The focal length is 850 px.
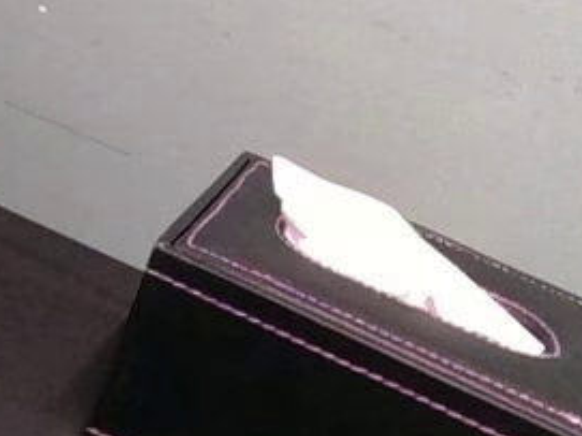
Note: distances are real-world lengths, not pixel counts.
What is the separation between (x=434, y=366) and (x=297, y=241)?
7.0 centimetres

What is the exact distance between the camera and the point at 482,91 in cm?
64.5

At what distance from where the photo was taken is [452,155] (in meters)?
0.664

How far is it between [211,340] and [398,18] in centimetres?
41.0

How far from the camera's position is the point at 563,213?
0.665 meters

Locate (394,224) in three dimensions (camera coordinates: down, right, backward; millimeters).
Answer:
(3, 37, -329)

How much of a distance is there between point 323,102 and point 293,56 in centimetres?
4.1

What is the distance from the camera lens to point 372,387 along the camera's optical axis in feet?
0.922

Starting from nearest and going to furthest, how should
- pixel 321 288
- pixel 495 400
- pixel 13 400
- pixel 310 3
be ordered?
pixel 495 400 < pixel 321 288 < pixel 13 400 < pixel 310 3

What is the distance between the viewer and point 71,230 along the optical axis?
742 millimetres

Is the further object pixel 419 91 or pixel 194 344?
pixel 419 91

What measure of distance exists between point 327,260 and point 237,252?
0.122 ft

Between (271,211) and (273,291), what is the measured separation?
0.065 meters

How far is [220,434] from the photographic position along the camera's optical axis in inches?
11.80

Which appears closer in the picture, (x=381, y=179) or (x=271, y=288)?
(x=271, y=288)

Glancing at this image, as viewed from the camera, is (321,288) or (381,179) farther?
(381,179)

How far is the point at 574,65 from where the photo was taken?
630 mm

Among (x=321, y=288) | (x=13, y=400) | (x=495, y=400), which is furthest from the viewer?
(x=13, y=400)

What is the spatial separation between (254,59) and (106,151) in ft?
0.495

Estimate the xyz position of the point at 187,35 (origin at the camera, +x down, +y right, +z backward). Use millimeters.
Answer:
(-143, -82, -667)

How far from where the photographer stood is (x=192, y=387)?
295 mm

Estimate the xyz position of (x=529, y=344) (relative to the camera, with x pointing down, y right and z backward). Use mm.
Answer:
(46, 85, -323)

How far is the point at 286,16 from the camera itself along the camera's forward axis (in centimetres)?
65.0
